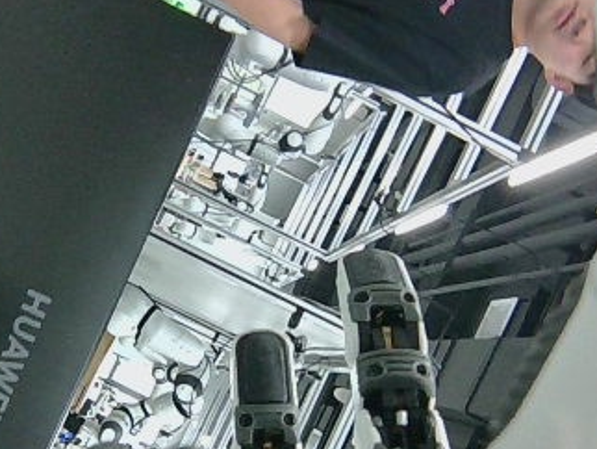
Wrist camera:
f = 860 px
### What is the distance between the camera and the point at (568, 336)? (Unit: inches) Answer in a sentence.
The z-distance from the camera to the point at (568, 336) is 3.2 inches.

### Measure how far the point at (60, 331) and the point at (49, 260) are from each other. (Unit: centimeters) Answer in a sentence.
The point at (60, 331) and the point at (49, 260) sit about 4.8 centimeters from each other.

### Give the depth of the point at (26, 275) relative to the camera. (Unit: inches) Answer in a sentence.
The camera sees the point at (26, 275) at a depth of 21.9 inches.

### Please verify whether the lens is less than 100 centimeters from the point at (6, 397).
yes

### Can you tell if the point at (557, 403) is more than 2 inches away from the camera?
yes

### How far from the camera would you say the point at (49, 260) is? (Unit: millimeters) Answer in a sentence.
From the viewpoint of this photo, the point at (49, 260) is 556 millimeters away.

